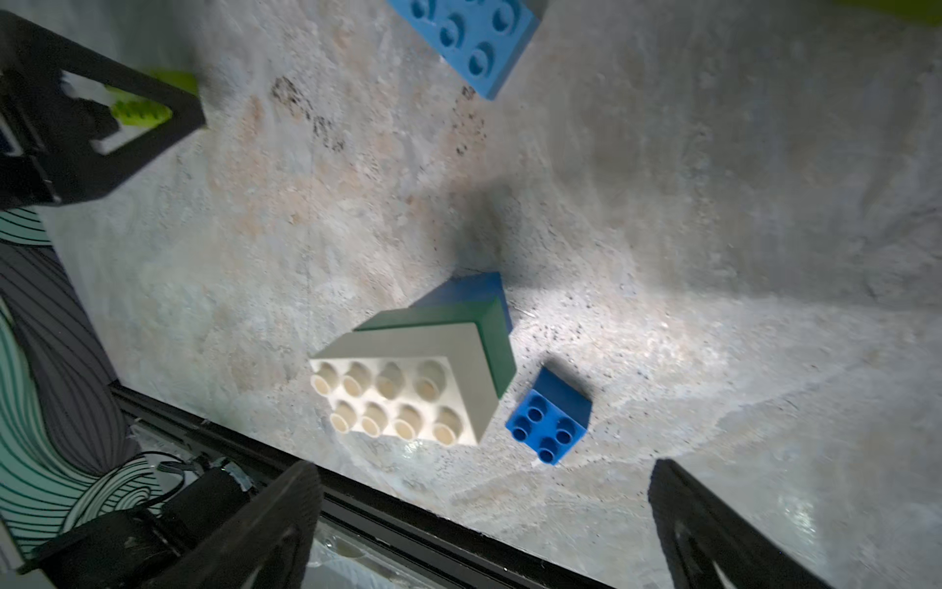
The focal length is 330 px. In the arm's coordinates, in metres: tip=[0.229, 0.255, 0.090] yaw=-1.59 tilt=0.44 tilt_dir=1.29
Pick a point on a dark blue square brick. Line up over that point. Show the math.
Dark blue square brick: at (547, 424)
Where the gripper would land: (552, 339)
Offset right in the picture ~ 0.005 m
Offset up in the picture ~ -0.034 m
Picture right, in the arm's axes = (cos(yaw), sin(yaw)) = (cos(-1.59), sin(-1.59)) = (-0.019, -1.000)
Picture up, in the arm's axes = (-sin(yaw), cos(yaw)) = (1.000, -0.019)
Move = offset right * picture right + offset up * picture up = 0.005 * (-0.019, -1.000) + (-0.034) * (1.000, -0.019) = (-0.034, -0.004) m
Goal = tip + move = (0.229, 0.255) + (-0.034, -0.004) = (0.195, 0.251) m
Length of the move = sqrt((-0.034)**2 + (-0.004)**2) = 0.034 m
Lined up to begin with (within 0.02 m)? 0.034 >= 0.02, so no
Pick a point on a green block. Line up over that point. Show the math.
Green block: at (502, 357)
Where the gripper would land: (552, 339)
Offset right in the picture ~ -0.008 m
Offset up in the picture ~ 0.014 m (measured in the arm's xy plane; from this camera angle, the point appears below the landing spot)
Picture right, in the arm's axes = (cos(yaw), sin(yaw)) = (cos(-1.59), sin(-1.59)) = (-0.019, -1.000)
Picture up, in the arm's axes = (-sin(yaw), cos(yaw)) = (1.000, -0.019)
Move = offset right * picture right + offset up * picture up = -0.008 * (-0.019, -1.000) + 0.014 * (1.000, -0.019) = (0.014, 0.008) m
Goal = tip + move = (0.229, 0.255) + (0.014, 0.008) = (0.243, 0.263) m
Length of the move = sqrt(0.014**2 + 0.008**2) = 0.016 m
Lined up to begin with (within 0.02 m)? 0.016 < 0.02, so yes
